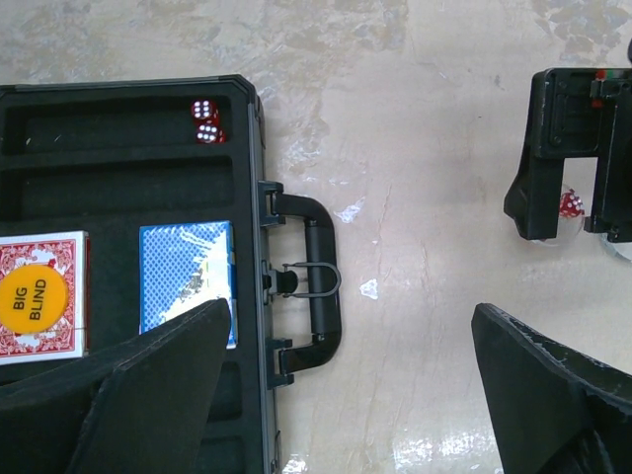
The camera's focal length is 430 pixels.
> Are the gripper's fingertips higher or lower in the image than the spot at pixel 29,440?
In the image, the gripper's fingertips appear higher than the spot at pixel 29,440.
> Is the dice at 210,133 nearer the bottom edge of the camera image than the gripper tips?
No.
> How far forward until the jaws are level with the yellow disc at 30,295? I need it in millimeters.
Roughly 88 mm.
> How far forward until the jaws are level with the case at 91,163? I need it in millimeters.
Roughly 179 mm.
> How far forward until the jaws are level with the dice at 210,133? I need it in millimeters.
Roughly 207 mm.
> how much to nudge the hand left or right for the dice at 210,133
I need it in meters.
Maybe 0.121 m to the left.
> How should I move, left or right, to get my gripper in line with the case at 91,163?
Left, that's it.
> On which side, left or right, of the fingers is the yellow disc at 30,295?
Left, judging by the image.
